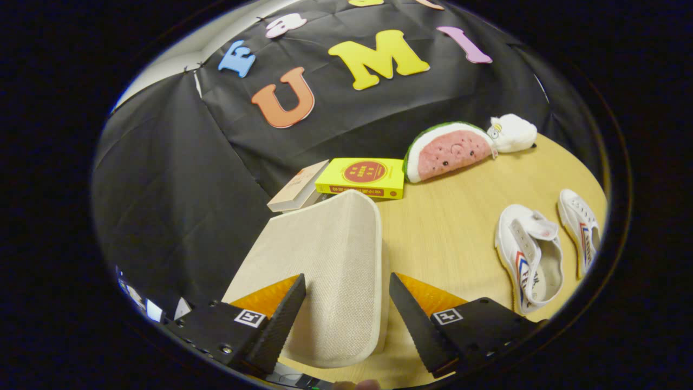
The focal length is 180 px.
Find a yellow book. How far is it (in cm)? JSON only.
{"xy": [361, 177], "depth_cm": 51.5}
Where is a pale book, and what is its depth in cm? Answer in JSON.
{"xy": [298, 187], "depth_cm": 57.8}
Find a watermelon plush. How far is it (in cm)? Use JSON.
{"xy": [448, 149], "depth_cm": 40.6}
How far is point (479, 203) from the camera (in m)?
0.319
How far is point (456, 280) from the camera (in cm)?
21.4
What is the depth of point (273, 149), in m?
0.812
